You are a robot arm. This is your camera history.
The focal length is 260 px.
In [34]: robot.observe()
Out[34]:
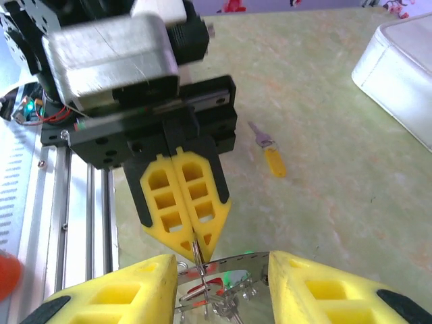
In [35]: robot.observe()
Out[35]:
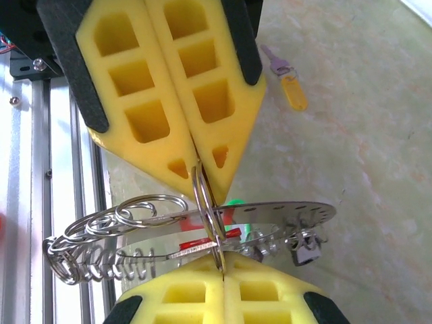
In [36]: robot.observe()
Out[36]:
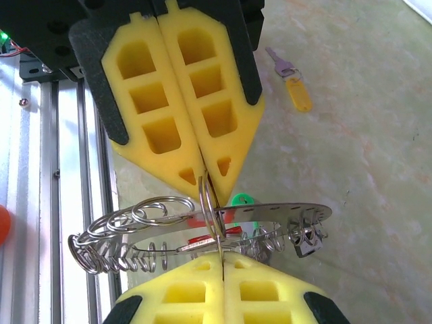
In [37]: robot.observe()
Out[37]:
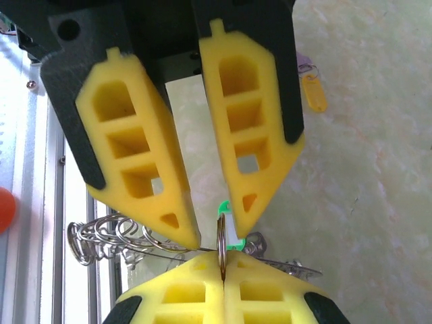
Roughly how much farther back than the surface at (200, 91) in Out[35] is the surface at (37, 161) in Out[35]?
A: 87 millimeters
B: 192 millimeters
B
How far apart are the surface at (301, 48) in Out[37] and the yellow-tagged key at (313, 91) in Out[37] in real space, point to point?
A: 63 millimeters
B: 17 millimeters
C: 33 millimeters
A
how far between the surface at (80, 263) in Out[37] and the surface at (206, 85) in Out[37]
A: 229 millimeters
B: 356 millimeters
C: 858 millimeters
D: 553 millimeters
A
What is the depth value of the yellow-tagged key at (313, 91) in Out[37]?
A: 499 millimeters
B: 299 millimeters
B
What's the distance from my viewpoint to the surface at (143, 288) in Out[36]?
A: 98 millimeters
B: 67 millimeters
B
